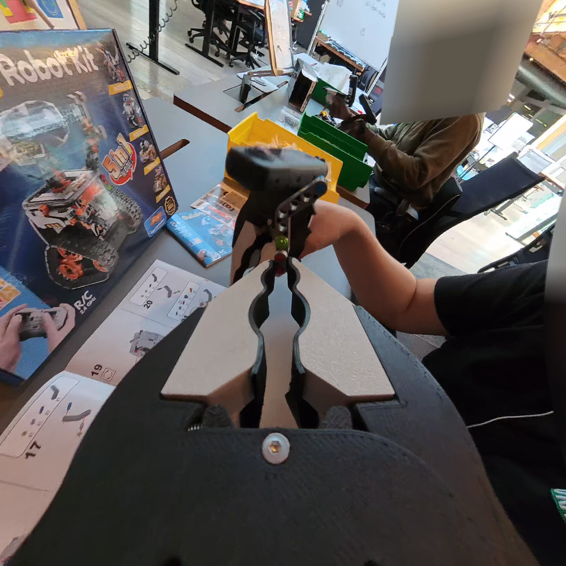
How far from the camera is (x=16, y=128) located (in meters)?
0.191

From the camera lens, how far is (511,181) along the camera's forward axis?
3.212 feet

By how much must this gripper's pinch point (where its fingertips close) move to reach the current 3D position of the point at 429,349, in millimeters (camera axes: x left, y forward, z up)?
(-357, 423, -176)

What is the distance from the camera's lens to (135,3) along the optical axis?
346.6 cm

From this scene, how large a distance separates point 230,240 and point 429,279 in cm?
37.3

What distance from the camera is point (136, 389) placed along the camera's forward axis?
0.066 meters

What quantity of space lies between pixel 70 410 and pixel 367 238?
0.390 metres

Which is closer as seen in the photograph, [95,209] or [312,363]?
[312,363]

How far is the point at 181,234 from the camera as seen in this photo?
1.370 ft

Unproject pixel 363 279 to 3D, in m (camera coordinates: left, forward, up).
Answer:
(-0.132, 0.389, 0.007)

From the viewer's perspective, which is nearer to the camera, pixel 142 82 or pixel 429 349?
pixel 429 349

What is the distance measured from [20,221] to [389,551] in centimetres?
30.3

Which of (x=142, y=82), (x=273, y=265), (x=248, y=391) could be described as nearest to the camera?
(x=248, y=391)

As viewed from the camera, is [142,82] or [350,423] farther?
[142,82]

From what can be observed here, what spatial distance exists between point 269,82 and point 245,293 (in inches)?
64.09

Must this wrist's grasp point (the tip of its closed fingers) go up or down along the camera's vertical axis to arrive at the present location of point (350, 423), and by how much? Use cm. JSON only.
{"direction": "down", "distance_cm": 4.9}

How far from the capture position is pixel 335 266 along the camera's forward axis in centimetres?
55.5

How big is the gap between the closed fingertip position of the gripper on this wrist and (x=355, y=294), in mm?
312

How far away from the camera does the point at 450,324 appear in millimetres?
376

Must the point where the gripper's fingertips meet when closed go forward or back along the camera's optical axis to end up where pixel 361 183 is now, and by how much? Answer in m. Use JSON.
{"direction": "forward", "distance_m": 0.685}

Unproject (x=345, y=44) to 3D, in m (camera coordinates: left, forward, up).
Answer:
(-0.765, 2.898, 2.913)

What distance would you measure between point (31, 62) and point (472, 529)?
361mm

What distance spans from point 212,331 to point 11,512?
0.875 ft

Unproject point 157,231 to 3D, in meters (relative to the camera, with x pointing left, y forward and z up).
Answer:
(0.199, 0.376, 0.081)

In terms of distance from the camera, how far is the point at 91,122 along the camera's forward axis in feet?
0.817

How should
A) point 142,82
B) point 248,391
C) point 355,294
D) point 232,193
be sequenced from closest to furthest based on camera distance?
point 248,391, point 355,294, point 232,193, point 142,82

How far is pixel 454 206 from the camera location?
1.069m
